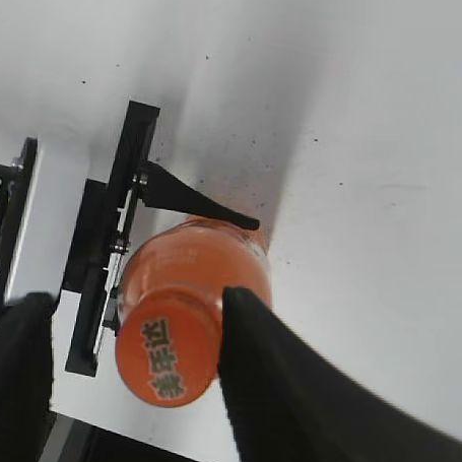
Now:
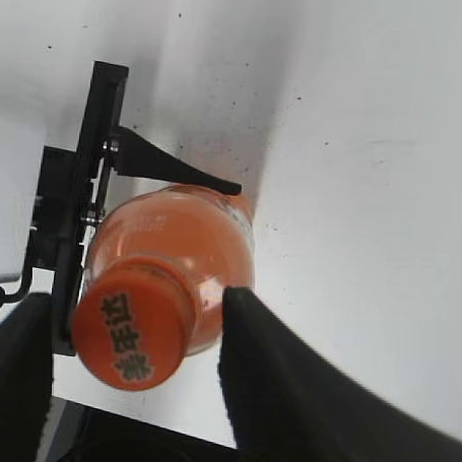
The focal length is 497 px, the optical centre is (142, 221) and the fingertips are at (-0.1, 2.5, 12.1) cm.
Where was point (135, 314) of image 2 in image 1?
[172, 338]
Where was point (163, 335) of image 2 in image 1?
[196, 358]
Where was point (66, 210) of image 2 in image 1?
[96, 237]
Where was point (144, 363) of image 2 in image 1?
[178, 382]
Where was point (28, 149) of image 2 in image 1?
[73, 183]
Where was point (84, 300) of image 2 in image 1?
[126, 323]
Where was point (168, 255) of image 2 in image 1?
[200, 282]
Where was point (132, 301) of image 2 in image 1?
[170, 327]
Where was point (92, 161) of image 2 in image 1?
[121, 193]
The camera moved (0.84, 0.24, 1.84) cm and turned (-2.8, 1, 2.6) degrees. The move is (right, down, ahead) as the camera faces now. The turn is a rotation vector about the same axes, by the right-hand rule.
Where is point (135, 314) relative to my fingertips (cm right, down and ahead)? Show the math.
Match in image 1: (172, 338)
Lens distortion: small
Corrected for the turn = (172, 338) rotated by (2.8, -1, -2.6) degrees = (168, 311)
Parallax in x = 168 − 135 = 33 px
Pixels from centre = 168 − 142 = 26 px
Depth = (focal length × move right − pixels from centre × move ahead) / parallax = (497 × 0.84 − 26 × 1.84) / 33 = (417.48 − 47.84) / 33 = 369.64 / 33 = 11.2 cm
Right of the camera = (x − centre x) × depth / focal length = (135 − 142) × 11.2 / 497 = -0.2 cm
Down from the camera = (y − centre y) × depth / focal length = (314 − 221) × 11.2 / 497 = 2.1 cm
From the fingertips = (right, down, depth) − fingertips = (-0.2, 2.1, 11.2) − (-0.1, 2.5, 12.1) = (-0.1, -0.4, -0.9) cm
Would the fingertips close on that exact spot? yes
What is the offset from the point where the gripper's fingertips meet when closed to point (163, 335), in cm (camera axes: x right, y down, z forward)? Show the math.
Match in image 1: (196, 358)
Lens distortion: small
Corrected for the turn = (196, 358) rotated by (2.8, -1, -2.6) degrees = (192, 330)
Parallax in x = 192 − 163 = 29 px
Pixels from centre = 192 − 142 = 50 px
Depth = (focal length × move right − pixels from centre × move ahead) / parallax = (497 × 0.84 − 50 × 1.84) / 29 = (417.48 − 92) / 29 = 325.48 / 29 = 11.2 cm
Right of the camera = (x − centre x) × depth / focal length = (163 − 142) × 11.2 / 497 = 0.5 cm
Down from the camera = (y − centre y) × depth / focal length = (335 − 221) × 11.2 / 497 = 2.6 cm
From the fingertips = (right, down, depth) − fingertips = (0.5, 2.6, 11.2) − (-0.1, 2.5, 12.1) = (0.6, 0.1, -0.9) cm
Would the fingertips close on that exact spot? yes
